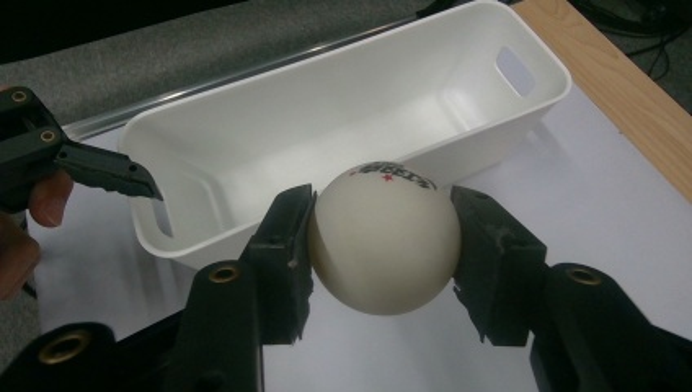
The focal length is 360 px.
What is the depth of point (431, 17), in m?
0.249
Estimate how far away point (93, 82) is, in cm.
120.4
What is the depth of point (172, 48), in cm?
125.7
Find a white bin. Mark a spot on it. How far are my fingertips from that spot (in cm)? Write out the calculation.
Where the fingertips would meet: pixel (373, 222), depth ≈ 11.2 cm
White bin: pixel (426, 97), depth ≈ 33.0 cm
Ahead = object depth − fingertip depth = 33.0 − 11.2 = 21.8 cm
Right of the fingertips ≈ 6.8 cm
Down from the fingertips ≈ -10.1 cm
Total distance = √(ahead² + right² + down²) = √(21.8² + 6.8² + (-10.1)²) = 25.0 cm
